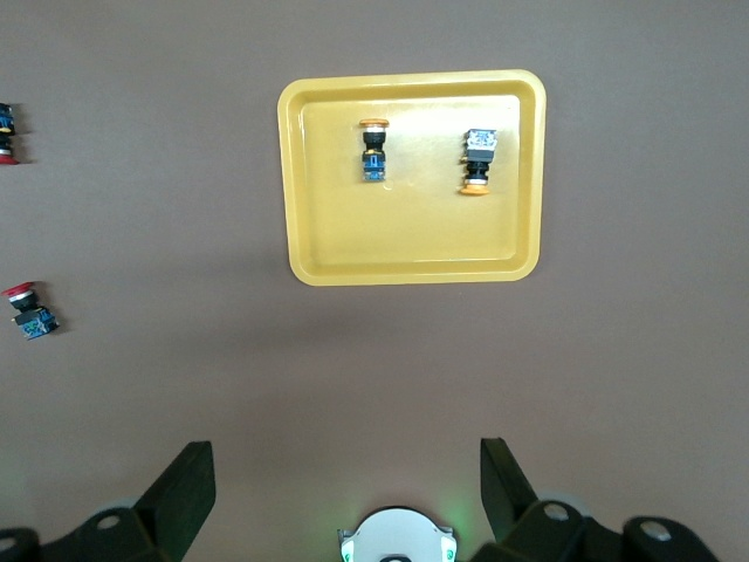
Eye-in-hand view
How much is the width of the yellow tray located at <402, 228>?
Around 0.331 metres.

